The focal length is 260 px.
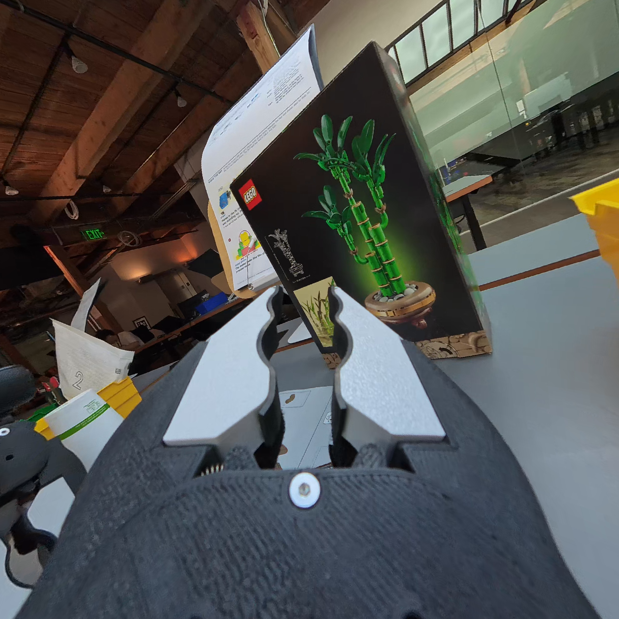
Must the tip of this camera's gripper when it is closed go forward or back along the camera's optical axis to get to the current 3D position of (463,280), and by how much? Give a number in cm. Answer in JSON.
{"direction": "forward", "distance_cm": 6.5}

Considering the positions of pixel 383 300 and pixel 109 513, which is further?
pixel 383 300

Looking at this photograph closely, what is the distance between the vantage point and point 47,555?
0.633ft

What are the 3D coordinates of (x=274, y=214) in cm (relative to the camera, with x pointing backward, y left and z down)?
(-28.5, 3.8, -10.4)

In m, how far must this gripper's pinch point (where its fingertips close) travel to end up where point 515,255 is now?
0.395

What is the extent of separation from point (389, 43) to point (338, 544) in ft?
14.274

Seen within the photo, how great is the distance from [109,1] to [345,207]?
3638mm

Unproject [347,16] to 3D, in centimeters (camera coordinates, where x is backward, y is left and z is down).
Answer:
(-297.8, -43.4, -335.9)

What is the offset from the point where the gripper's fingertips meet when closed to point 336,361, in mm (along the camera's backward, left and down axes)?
(-186, -36, 81)

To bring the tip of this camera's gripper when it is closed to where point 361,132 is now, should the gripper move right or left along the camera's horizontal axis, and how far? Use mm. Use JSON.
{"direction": "right", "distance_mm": 43}

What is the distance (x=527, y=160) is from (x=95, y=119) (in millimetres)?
5560

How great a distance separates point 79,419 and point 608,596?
0.529 m

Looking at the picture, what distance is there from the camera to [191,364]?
0.084 m

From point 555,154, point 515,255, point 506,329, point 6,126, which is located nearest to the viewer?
point 506,329

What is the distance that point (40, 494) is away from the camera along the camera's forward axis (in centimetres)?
18.6

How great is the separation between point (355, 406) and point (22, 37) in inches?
152.12

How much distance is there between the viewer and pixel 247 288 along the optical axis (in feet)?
1.654

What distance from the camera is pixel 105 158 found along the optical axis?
3.964 meters

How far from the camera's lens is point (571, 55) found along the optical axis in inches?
114.15

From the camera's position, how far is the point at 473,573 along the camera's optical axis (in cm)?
4.1

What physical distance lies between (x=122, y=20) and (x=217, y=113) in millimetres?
1623

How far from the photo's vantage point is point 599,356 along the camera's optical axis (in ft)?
0.602

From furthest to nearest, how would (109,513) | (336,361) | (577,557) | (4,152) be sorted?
1. (4,152)
2. (336,361)
3. (577,557)
4. (109,513)

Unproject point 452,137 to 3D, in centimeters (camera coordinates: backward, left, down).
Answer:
(-364.6, -200.3, -241.5)

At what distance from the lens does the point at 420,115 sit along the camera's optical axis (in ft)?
12.044

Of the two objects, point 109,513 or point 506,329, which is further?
point 506,329

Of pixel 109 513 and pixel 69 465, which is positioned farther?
pixel 69 465
